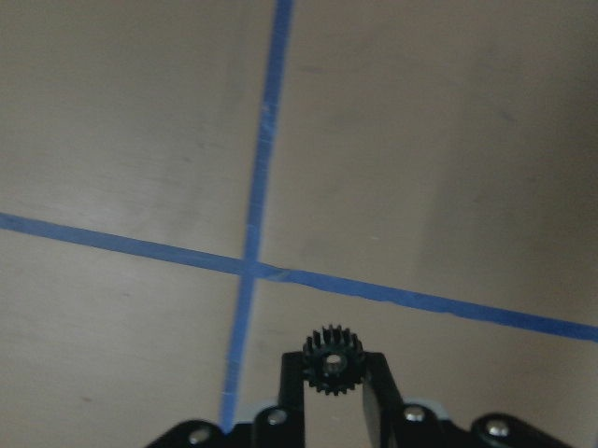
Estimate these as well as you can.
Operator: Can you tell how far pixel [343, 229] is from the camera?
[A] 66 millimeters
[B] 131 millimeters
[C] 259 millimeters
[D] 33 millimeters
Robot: [C] 259 millimeters
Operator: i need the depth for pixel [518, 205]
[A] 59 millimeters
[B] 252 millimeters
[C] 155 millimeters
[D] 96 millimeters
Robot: [B] 252 millimeters
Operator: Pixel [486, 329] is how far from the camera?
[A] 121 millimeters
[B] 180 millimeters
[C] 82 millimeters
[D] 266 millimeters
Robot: [D] 266 millimeters
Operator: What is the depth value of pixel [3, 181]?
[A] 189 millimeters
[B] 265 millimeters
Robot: [B] 265 millimeters
